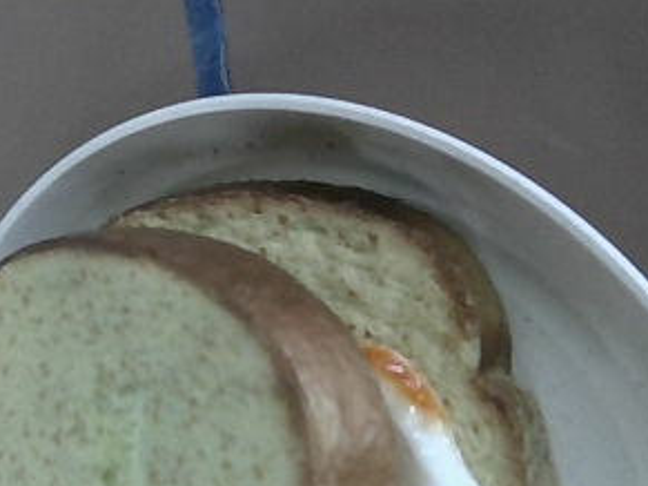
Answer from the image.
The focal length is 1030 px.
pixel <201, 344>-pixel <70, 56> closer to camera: pixel <201, 344>
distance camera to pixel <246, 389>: 0.166m
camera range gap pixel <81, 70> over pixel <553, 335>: 0.053m
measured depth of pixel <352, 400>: 0.168m
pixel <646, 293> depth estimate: 0.183m
